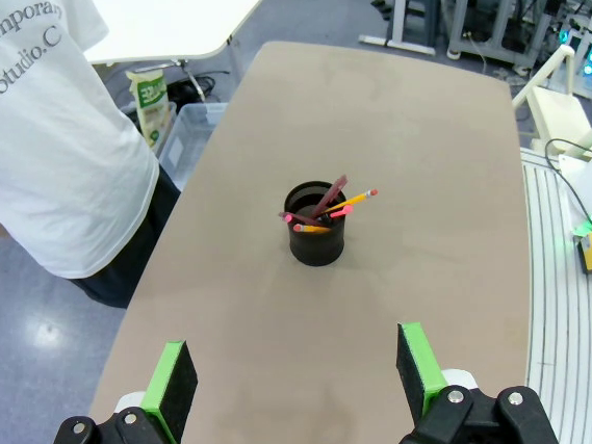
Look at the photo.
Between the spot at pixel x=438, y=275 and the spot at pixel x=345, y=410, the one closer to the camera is the spot at pixel x=345, y=410.
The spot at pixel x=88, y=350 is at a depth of 1.43 m.
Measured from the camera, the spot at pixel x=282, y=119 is 0.72 m away.
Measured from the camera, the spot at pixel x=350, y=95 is 0.75 m away.
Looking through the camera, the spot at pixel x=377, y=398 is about 0.45 m away.
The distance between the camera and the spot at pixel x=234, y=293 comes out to 0.54 m.
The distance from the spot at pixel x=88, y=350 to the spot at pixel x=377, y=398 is 1.45 m.
